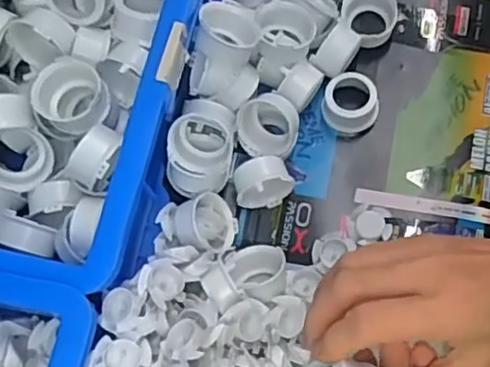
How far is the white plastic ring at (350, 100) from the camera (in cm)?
59.0
